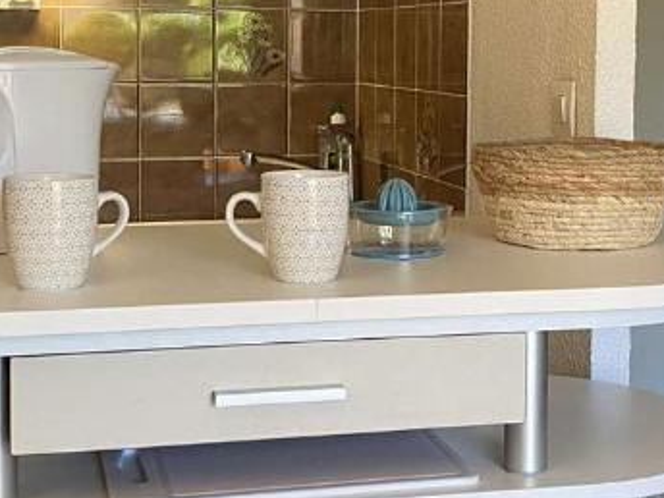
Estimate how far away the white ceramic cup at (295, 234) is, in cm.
154.1
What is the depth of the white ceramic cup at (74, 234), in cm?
146.9
